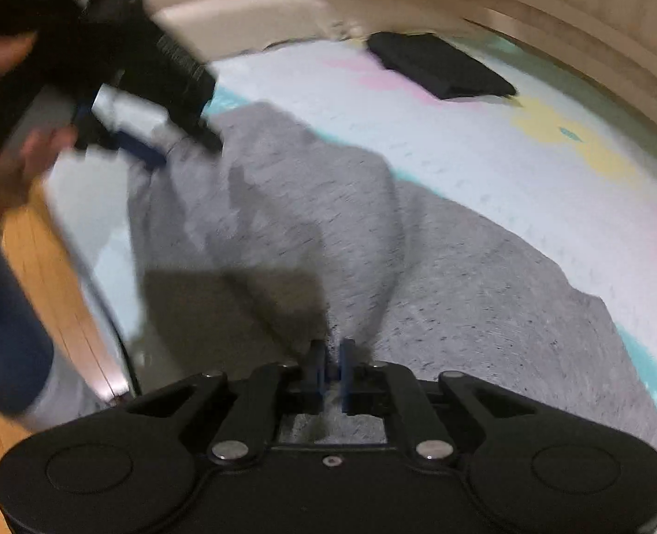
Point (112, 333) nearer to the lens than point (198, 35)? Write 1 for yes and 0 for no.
1
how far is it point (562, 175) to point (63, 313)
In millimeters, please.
roughly 1341mm
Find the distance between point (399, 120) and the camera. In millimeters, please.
roughly 449mm
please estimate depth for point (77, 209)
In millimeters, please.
roughly 305mm
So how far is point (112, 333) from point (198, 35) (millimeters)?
roughly 596mm
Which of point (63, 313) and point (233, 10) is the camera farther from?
point (63, 313)
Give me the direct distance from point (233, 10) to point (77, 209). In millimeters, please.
roughly 539mm
